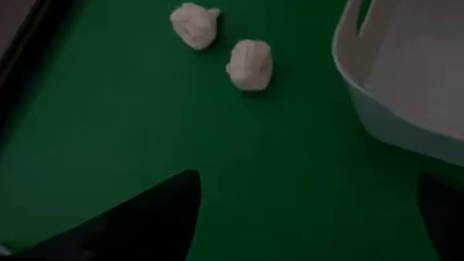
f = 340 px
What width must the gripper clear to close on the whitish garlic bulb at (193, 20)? 35 mm
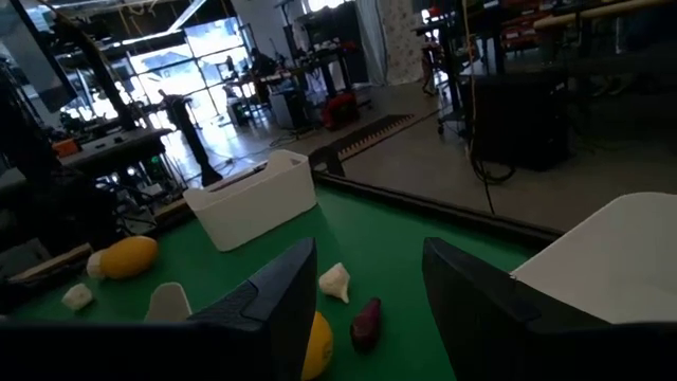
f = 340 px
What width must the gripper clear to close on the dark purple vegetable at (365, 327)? 25 mm
